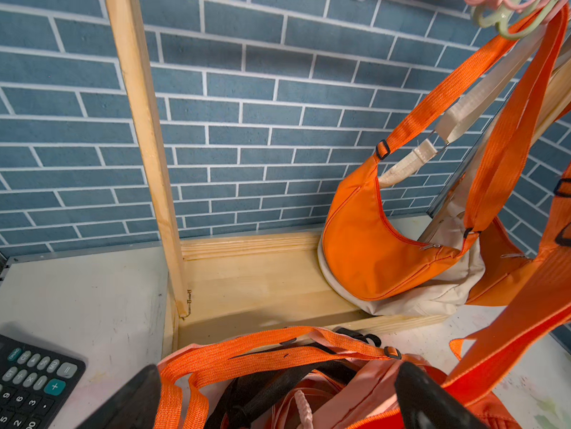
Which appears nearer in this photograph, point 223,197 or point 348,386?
point 348,386

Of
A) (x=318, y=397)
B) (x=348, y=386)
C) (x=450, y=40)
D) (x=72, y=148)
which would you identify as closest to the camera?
(x=348, y=386)

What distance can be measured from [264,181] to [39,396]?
0.488 m

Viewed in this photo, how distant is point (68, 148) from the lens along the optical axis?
0.397m

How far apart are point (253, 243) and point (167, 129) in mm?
264

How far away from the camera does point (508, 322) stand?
19.1 cm

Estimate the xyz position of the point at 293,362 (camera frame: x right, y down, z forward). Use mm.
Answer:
(12, 207, 348)

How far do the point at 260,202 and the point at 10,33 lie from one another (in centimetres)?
44.6

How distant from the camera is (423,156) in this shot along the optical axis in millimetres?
420

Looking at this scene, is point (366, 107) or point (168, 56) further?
point (366, 107)

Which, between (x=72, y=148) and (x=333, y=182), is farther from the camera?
(x=333, y=182)

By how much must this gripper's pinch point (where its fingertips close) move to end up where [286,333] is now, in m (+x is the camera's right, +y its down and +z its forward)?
(0.003, 0.106, 0.249)

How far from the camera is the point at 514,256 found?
378mm

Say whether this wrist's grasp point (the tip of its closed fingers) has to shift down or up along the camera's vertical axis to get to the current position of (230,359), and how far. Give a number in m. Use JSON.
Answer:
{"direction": "down", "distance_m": 0.132}

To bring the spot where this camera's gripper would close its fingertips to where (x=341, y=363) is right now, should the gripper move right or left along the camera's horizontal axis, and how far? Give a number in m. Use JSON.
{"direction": "right", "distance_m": 0.091}

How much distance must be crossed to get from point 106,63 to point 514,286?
68.1 cm

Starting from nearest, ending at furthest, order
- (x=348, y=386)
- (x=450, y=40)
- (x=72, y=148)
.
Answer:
1. (x=348, y=386)
2. (x=72, y=148)
3. (x=450, y=40)

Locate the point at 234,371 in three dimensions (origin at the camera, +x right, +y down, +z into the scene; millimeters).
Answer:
(-72, 205, 321)

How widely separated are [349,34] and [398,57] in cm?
11.7

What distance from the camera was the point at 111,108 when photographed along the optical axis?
0.381 meters

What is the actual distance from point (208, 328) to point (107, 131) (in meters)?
0.357

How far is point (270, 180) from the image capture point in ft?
1.845

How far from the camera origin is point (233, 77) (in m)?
0.413

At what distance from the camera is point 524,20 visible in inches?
10.65

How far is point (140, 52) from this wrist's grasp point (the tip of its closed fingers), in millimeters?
240

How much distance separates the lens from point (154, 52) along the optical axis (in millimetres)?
360

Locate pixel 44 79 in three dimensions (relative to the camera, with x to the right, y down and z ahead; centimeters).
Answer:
(-33.9, -17.7, 33.9)
